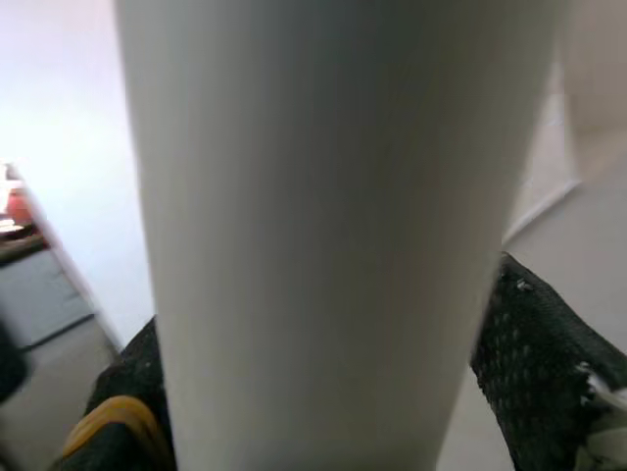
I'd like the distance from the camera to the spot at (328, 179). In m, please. Seen from the camera, the spot at (328, 179) lies at a depth of 0.044m.
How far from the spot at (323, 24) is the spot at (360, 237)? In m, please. Measured in 3D, the distance from the spot at (360, 237) to the spot at (323, 24) is 0.023m.
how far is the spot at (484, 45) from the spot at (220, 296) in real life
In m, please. Between the spot at (220, 296) and the spot at (484, 45), the distance is 0.044m.
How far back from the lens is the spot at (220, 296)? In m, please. The spot at (220, 296) is at a depth of 0.052m.
